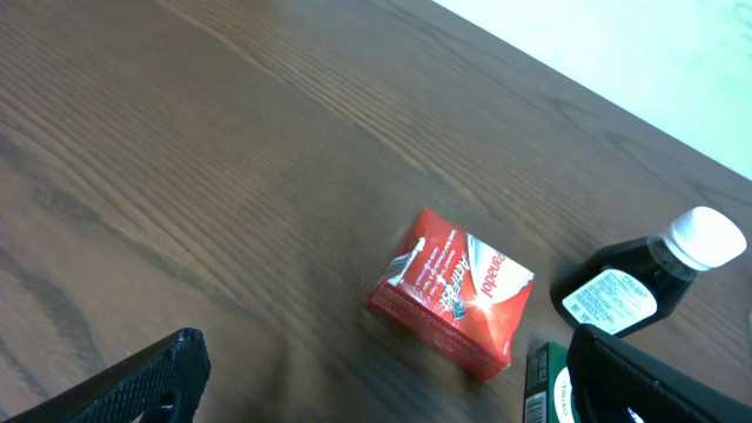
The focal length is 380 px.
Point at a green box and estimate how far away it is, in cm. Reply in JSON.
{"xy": [549, 401], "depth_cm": 20.4}
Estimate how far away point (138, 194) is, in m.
0.236
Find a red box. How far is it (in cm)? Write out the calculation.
Location: (452, 289)
Edge pixels: (395, 256), (515, 330)
Size in the image = √((515 − 395)² + (330 − 256)²) = 141 px
Actual size ≈ 8.1 cm
Depth = focal length × actual size / size in the image = 380 × 8.1 / 141 = 21.8 cm
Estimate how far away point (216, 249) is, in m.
0.229
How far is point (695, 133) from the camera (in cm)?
50.8
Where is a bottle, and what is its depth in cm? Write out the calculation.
Location: (623, 291)
Edge pixels: (634, 239), (668, 314)
Size in the image = √((668 − 634)² + (314 − 239)²) = 82 px
Actual size ≈ 4.9 cm
Depth = focal length × actual size / size in the image = 380 × 4.9 / 82 = 22.7 cm
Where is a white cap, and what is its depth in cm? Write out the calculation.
Location: (703, 239)
Edge pixels: (682, 261), (726, 217)
Size in the image = √((726 − 682)² + (261 − 217)²) = 62 px
Actual size ≈ 3.3 cm
Depth = focal length × actual size / size in the image = 380 × 3.3 / 62 = 20.2 cm
